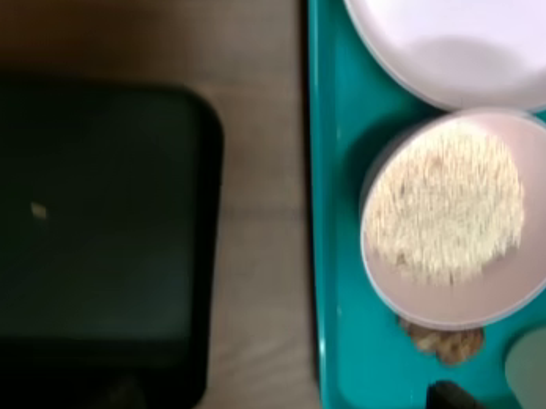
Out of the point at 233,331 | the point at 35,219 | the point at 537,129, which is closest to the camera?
the point at 537,129

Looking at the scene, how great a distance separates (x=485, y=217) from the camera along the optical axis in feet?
0.963

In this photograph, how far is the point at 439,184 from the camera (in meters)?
0.289

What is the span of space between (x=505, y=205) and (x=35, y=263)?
271 mm

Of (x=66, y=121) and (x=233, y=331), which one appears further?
(x=233, y=331)

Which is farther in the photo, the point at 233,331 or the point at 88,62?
the point at 233,331

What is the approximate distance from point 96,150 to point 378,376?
9.10 inches

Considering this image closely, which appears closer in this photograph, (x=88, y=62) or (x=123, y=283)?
(x=88, y=62)

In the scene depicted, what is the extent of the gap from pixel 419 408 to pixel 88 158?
0.902 ft

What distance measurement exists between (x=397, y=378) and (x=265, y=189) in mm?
164

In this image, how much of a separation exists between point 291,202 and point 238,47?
0.090 metres

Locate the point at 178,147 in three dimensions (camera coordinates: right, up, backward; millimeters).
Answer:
(-51, 31, -278)

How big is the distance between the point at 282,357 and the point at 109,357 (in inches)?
4.26

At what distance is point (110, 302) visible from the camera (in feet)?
0.992

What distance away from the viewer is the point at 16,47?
0.256 metres

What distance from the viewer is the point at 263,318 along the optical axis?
1.052 ft

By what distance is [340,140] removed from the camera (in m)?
0.289

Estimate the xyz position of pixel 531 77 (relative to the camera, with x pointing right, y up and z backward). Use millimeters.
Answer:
(145, 71, -283)

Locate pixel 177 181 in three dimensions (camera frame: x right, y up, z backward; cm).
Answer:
(-5.3, 1.2, -28.4)

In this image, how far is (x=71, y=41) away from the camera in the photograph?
25.8 cm

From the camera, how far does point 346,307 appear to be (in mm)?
324

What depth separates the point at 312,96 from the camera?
10.55 inches

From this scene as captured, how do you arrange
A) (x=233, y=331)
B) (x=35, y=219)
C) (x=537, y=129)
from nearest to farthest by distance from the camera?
(x=537, y=129) → (x=35, y=219) → (x=233, y=331)
